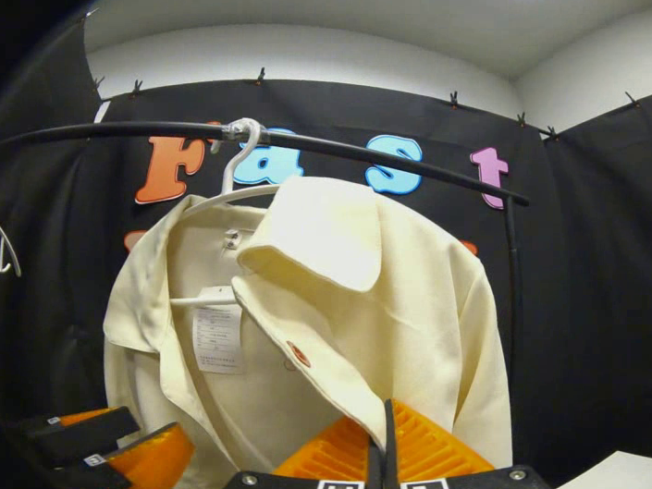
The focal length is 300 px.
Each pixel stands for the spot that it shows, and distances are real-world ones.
| Distance (pixel (343, 155), pixel (475, 119)) | 108 centimetres. |
| Distance (pixel (309, 95), pixel (433, 121)) | 50 centimetres. |
| Distance (pixel (153, 319), pixel (225, 256)) | 10 centimetres. |
| pixel (475, 119) z distance from camera | 106 centimetres. |
| range to pixel (153, 319) | 24 centimetres. |
| pixel (343, 155) or pixel (225, 256) in front | Pixel (225, 256). |
